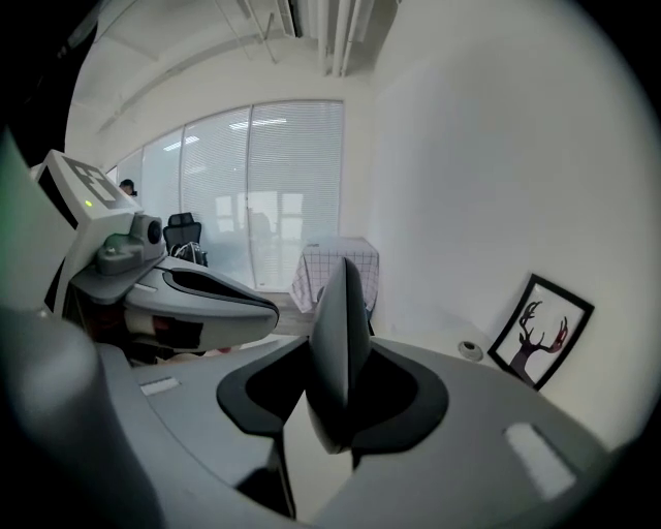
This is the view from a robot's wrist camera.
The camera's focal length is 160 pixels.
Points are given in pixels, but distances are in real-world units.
The spot at pixel (388, 226) lies at a distance from the spot at pixel (212, 166) of about 7.5 feet.
The z-distance from the camera to the spot at pixel (237, 239) is 6.2 feet.
Along the optical axis, the spot at pixel (248, 274) is offset behind the spot at pixel (388, 226) by 3.2 feet.
Between the spot at pixel (244, 146) and the spot at pixel (474, 259), the nearer to the camera turns out to be the spot at pixel (474, 259).
The camera is separated from the spot at pixel (212, 166) by 5.2 feet.
A string stretched from the spot at pixel (248, 274) to the spot at pixel (357, 228) would measure 5.3 feet.
In camera coordinates, the spot at pixel (357, 228) has a depth of 6.1 feet.
